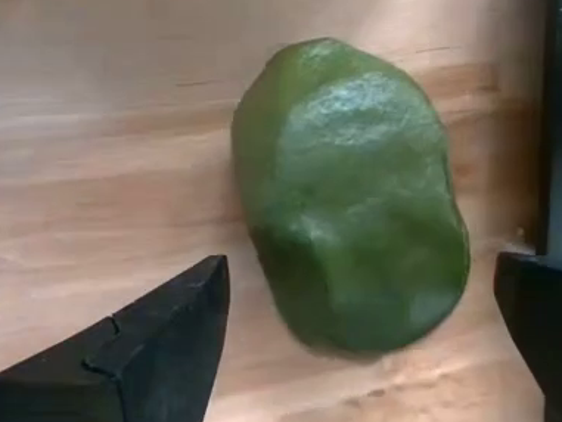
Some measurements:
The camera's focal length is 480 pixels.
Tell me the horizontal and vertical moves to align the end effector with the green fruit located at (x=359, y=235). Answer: Move the gripper 3 mm left and 14 mm up.
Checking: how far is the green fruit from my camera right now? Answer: Around 96 mm.
